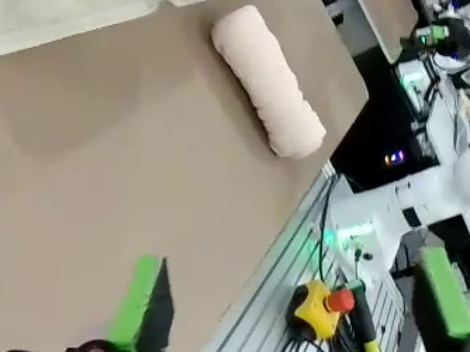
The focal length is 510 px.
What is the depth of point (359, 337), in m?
0.947
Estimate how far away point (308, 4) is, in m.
1.053
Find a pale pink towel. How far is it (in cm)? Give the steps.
Location: (245, 41)
Edges: (229, 13), (308, 154)
Span in pixels = sqrt((308 - 229)**2 + (154 - 13)**2) = 162 px
True span ~ 21.5 cm
Distance from the camera = focal length * true span / span in pixels = 510 * 21.5 / 162 = 67.7 cm
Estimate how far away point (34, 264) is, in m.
0.344
